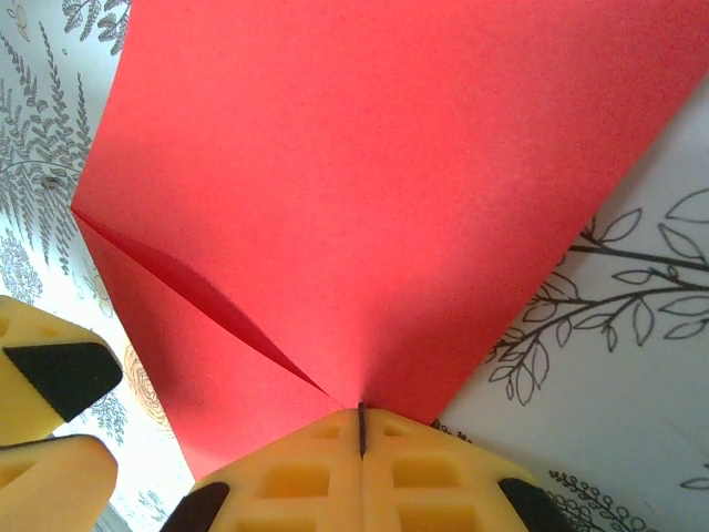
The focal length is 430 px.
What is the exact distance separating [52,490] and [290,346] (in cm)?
5.1

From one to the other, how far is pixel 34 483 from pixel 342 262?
0.227 feet

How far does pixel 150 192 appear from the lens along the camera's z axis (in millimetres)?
100

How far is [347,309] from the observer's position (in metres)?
0.081

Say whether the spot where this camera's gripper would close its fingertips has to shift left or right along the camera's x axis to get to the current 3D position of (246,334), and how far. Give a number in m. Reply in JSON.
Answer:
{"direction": "left", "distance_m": 0.027}

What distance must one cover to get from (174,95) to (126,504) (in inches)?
8.87

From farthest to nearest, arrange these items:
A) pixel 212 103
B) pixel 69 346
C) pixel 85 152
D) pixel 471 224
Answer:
1. pixel 85 152
2. pixel 69 346
3. pixel 212 103
4. pixel 471 224

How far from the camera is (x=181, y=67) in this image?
0.087 meters

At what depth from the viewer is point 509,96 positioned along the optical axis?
5.6 centimetres

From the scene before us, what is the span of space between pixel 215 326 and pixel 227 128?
0.151ft

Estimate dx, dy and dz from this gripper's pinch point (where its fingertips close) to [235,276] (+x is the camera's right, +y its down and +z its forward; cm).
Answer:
(-2.8, -3.3, 0.2)

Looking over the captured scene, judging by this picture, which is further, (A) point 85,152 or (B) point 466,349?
(A) point 85,152

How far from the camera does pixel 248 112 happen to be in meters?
0.080

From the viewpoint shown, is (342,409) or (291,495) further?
(342,409)

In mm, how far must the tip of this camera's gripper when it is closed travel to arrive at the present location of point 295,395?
17

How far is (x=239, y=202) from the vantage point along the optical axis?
3.45 inches

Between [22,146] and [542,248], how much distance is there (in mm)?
217

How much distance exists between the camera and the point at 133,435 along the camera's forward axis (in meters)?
0.191

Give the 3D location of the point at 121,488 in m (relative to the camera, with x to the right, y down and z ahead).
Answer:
(-0.124, 0.116, 0.224)

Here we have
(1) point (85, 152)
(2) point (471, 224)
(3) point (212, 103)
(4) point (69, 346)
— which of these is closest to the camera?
(2) point (471, 224)

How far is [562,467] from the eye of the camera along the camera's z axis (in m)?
0.069

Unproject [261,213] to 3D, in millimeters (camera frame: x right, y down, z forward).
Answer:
(-19, -10, 85)

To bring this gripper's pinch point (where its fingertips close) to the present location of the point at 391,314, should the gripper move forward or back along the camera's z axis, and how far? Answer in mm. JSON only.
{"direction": "back", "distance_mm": 17}

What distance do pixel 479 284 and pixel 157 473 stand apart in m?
0.180

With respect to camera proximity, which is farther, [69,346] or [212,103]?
[69,346]

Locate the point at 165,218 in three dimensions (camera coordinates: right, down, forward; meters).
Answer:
(-0.045, -0.011, 0.101)

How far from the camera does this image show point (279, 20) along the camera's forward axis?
0.072m
